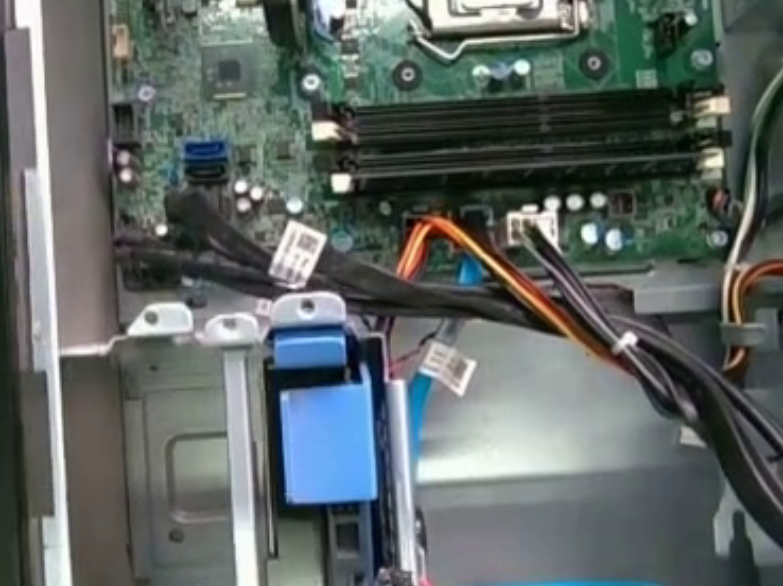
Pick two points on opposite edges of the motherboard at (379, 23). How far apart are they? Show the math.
Actual span ≈ 24.4 cm
Edges: (109, 23), (714, 23)
Span in the image = 714 − 109 = 605 px
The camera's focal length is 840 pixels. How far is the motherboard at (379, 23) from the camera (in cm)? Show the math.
Distance = focal length × actual span ÷ span in the image = 840 × 24.4 ÷ 605 = 33.9 cm
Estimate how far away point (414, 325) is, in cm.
29.0
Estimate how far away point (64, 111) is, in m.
0.278
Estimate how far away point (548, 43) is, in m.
0.334
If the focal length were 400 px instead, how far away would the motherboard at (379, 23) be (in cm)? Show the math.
Distance = focal length × actual span ÷ span in the image = 400 × 24.4 ÷ 605 = 16.1 cm
